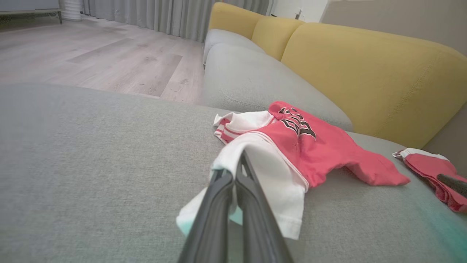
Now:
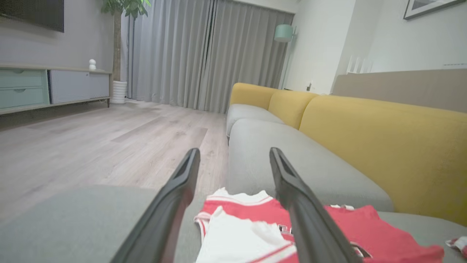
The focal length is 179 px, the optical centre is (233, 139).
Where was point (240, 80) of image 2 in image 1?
[222, 0]
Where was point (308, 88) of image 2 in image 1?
[297, 16]
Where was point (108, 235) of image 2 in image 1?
[43, 116]
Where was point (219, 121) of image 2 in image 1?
[196, 49]
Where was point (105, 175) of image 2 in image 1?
hidden
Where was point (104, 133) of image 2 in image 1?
[58, 52]
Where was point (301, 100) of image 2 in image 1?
[287, 29]
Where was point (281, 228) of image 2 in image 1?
hidden
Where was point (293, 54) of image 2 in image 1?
out of view
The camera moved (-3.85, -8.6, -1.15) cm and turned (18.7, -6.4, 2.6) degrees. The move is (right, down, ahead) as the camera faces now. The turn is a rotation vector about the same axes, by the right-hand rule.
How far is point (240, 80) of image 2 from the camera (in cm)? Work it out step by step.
In image 1: (222, 0)
Lens distortion: small
Corrected for the turn = (222, 0) rotated by (-18.7, 6.4, -2.6) degrees = (238, 77)
Disparity in y = 77 - 80 = -3 px, too small to triangulate
Depth by eye ≈ 353.2 cm
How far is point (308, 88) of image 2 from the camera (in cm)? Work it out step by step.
In image 1: (297, 16)
Lens distortion: small
Corrected for the turn = (297, 16) rotated by (-18.7, 6.4, -2.6) degrees = (305, 83)
Disparity in y = 83 - 88 = -5 px, too small to triangulate
Depth by eye ≈ 224.8 cm
